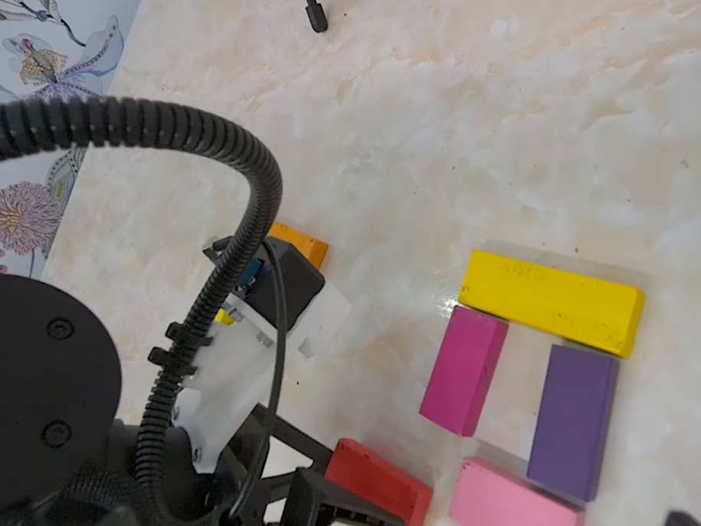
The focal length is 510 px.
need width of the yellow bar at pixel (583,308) Around 0.030 m, I'd say.
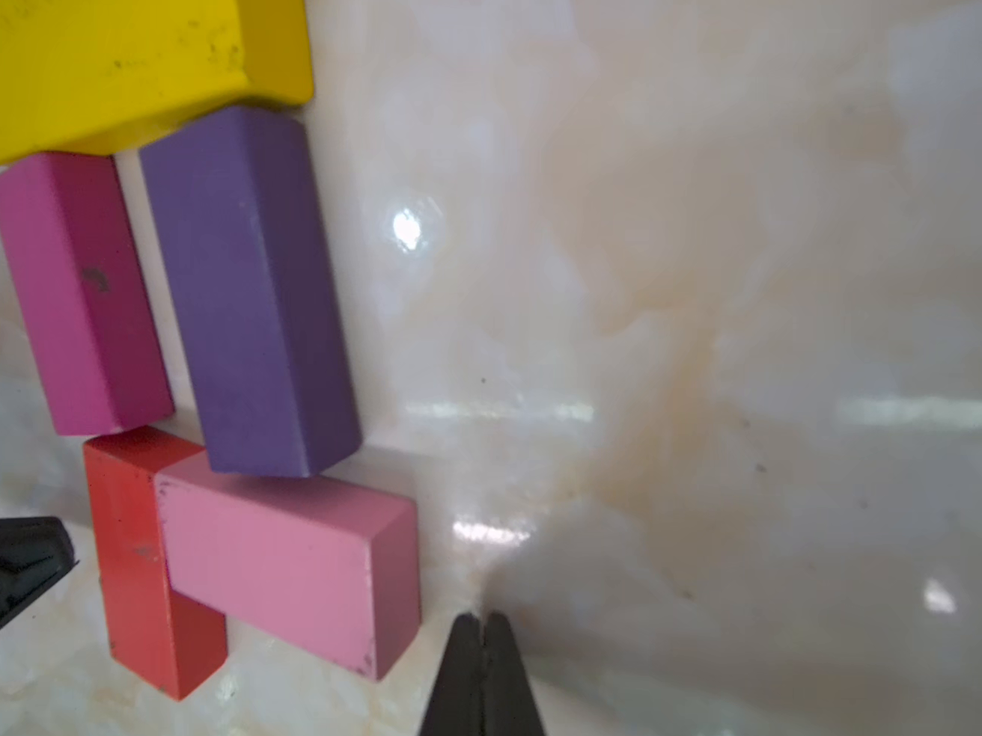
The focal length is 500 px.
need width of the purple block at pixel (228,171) Around 0.031 m, I'd say.
